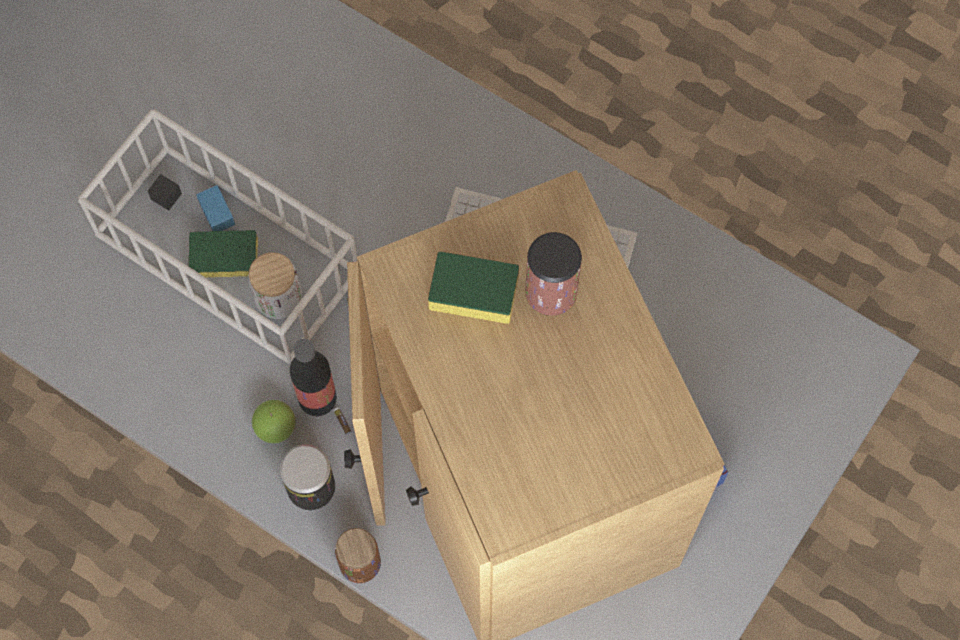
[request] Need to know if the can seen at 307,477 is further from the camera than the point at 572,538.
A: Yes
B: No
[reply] A: Yes
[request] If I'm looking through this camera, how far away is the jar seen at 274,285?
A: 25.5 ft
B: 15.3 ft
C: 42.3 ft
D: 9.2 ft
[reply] D: 9.2 ft
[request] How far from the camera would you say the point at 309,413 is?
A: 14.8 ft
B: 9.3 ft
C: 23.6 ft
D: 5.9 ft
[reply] B: 9.3 ft
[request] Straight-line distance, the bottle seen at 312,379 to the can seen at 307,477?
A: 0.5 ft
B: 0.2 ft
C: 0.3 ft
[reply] A: 0.5 ft
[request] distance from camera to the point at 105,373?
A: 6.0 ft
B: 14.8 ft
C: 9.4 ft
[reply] C: 9.4 ft
